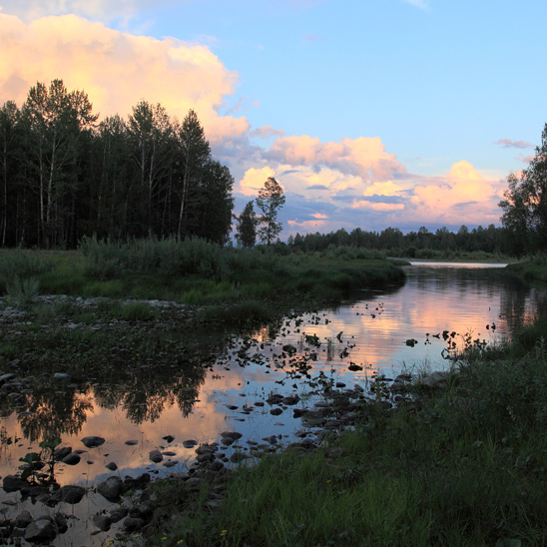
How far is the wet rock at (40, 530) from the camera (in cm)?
402.0
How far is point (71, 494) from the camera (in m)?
4.71
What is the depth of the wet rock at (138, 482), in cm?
500.0
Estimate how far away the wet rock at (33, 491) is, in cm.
473.4
